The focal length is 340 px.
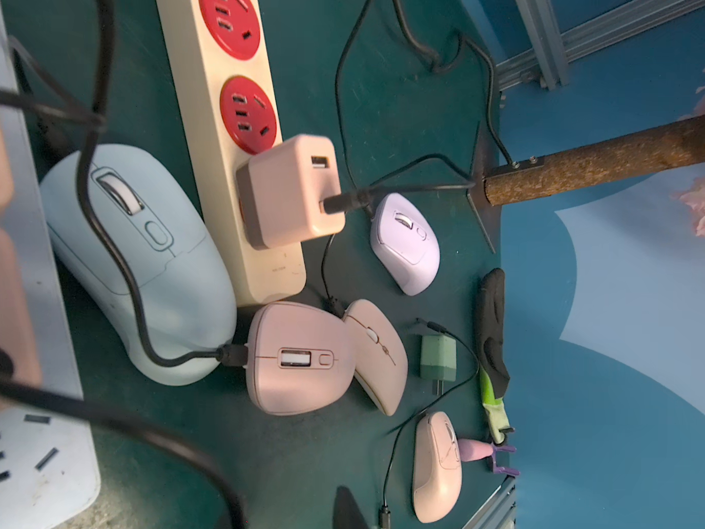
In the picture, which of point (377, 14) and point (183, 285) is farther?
point (377, 14)

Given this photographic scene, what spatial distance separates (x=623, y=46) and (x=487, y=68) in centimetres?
20.6

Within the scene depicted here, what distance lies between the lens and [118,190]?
0.403ft

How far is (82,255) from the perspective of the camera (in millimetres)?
111

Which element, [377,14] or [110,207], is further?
[377,14]

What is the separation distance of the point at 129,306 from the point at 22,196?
1.92 inches

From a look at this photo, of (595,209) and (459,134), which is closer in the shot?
(459,134)

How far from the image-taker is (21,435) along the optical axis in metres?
0.09

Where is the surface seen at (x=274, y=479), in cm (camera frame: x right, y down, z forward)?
(-5.1, 13.1, 20.8)

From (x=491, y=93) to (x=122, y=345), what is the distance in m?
0.64

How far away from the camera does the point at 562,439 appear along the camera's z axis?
25.08 inches

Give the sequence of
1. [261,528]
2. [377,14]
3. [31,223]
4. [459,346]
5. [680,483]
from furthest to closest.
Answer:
[680,483] → [459,346] → [377,14] → [261,528] → [31,223]

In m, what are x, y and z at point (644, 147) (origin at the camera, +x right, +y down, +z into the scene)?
(0.338, -0.126, 0.495)

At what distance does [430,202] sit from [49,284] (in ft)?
1.27

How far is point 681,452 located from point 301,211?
70.4cm

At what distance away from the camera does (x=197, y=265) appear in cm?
14.2

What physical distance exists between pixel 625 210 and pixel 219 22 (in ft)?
2.21

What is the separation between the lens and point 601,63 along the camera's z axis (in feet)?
2.21

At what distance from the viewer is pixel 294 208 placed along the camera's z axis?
14.7cm

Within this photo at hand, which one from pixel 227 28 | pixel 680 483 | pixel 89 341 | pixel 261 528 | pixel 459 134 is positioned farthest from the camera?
pixel 680 483

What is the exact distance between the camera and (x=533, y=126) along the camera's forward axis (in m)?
0.70

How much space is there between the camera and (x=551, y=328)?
66.4 centimetres

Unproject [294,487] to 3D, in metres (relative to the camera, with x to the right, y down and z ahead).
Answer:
(-0.040, 0.144, 0.222)
